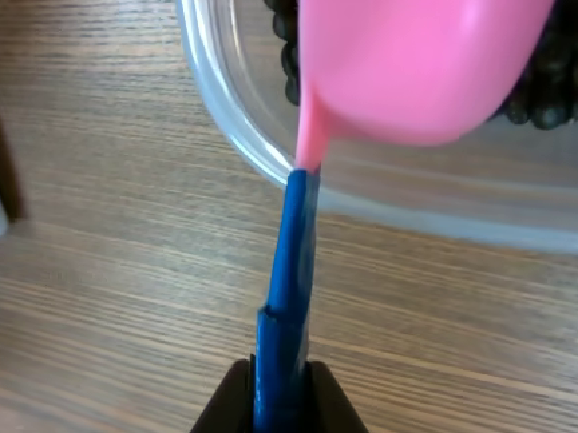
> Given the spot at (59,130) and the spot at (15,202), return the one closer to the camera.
The spot at (59,130).
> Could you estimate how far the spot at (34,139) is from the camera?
About 21.6 cm.
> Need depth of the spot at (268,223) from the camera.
About 19.0 cm.
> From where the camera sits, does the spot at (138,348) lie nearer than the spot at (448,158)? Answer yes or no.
No.
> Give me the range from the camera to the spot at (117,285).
About 24.1 cm.
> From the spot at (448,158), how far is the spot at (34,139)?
About 19.6 cm.
